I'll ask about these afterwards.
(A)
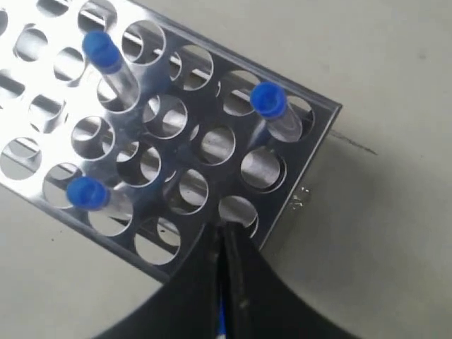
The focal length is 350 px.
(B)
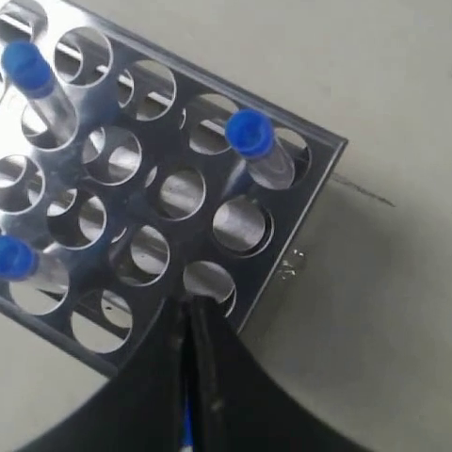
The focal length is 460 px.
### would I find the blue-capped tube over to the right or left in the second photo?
Left

